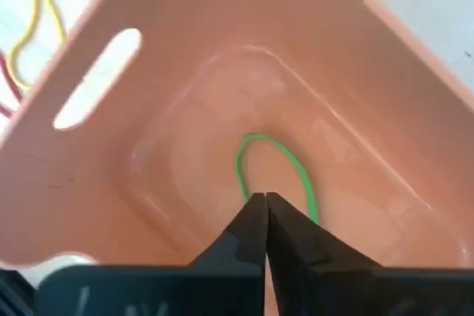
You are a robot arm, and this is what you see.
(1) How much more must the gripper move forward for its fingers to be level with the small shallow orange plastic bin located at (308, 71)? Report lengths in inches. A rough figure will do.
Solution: 2 inches
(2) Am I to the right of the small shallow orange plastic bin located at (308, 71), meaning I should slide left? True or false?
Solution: false
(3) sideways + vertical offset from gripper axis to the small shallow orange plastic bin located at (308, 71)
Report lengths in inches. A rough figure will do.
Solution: right by 1 inch, up by 2 inches
